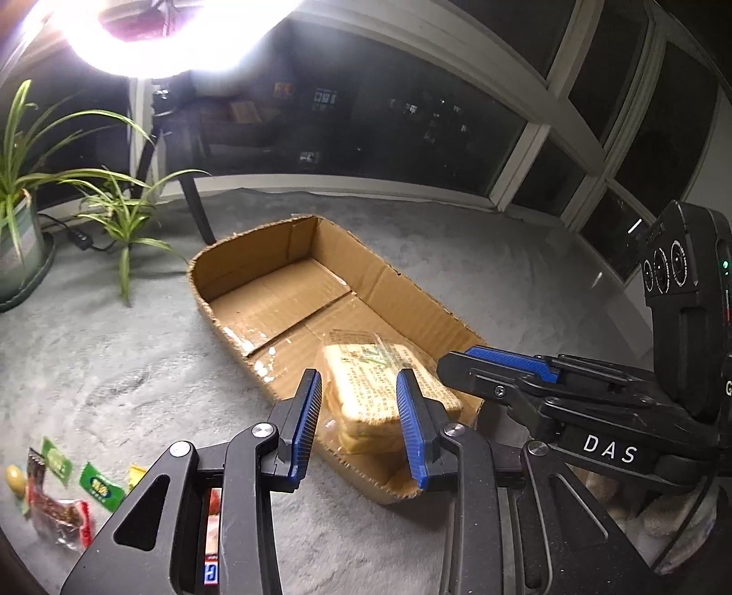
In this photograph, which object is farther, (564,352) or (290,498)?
(564,352)

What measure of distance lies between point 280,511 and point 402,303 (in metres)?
0.231

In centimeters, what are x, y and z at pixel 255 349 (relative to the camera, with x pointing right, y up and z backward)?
(-9.8, -4.2, -24.6)

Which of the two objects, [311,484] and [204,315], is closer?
[311,484]

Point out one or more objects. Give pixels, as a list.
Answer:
- clear-wrapped biscuit pack [384,389]

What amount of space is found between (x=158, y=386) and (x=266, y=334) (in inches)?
4.61

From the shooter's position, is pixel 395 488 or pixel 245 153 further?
pixel 245 153

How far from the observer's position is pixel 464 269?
0.462m

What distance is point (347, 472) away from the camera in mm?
164

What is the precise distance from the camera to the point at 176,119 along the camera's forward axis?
203mm

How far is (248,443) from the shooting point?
0.070m

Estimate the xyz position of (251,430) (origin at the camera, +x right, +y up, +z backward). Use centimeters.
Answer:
(-3.4, -3.9, -7.7)

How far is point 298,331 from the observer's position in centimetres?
27.6

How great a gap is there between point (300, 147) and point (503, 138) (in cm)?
56.1

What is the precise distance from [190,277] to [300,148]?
1.173ft

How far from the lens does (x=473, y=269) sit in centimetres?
47.2

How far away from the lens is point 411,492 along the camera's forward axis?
0.478 feet

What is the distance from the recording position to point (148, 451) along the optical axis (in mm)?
152
